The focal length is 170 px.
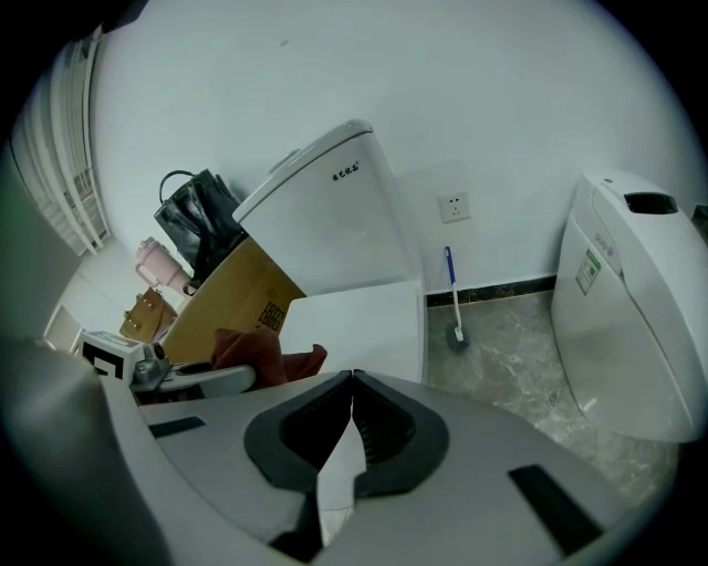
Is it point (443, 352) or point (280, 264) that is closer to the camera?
point (280, 264)

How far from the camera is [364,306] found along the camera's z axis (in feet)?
1.110

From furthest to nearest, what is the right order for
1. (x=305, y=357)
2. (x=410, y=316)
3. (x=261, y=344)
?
(x=410, y=316) → (x=305, y=357) → (x=261, y=344)

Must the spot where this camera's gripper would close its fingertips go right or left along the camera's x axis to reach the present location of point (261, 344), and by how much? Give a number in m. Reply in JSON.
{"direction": "left", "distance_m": 0.098}

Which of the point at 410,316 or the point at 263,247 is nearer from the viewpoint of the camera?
the point at 410,316

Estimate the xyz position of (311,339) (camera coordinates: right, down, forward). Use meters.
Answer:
(-0.097, 0.117, 0.357)

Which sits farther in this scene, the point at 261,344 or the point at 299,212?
the point at 299,212

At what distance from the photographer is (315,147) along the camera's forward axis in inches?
8.01

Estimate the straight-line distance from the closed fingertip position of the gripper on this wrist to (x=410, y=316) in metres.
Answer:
0.201

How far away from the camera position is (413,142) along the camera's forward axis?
0.314 meters

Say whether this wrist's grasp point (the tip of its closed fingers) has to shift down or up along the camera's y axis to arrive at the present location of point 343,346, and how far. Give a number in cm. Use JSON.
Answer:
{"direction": "down", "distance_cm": 6.0}

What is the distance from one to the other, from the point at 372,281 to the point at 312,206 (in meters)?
0.209

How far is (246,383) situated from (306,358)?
7.5 centimetres

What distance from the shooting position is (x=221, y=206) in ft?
1.385

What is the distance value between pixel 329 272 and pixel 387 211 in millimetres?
204

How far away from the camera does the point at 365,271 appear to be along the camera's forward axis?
1.216 feet

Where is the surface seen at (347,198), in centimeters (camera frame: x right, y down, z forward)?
(-1.2, -14.9, 25.8)

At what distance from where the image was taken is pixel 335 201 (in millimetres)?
267

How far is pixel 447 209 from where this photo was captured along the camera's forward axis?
41.3cm

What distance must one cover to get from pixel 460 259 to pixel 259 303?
685 mm

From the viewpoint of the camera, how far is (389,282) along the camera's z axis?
0.380 meters

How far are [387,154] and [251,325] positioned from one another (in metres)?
0.607

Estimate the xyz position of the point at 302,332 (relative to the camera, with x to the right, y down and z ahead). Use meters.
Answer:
(-0.125, 0.107, 0.384)

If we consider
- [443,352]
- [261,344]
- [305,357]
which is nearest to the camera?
[261,344]

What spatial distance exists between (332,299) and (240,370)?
0.881 ft

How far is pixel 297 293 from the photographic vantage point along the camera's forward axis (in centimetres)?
62.0

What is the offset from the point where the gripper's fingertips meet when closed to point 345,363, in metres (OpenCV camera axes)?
(-0.010, 0.084, 0.181)
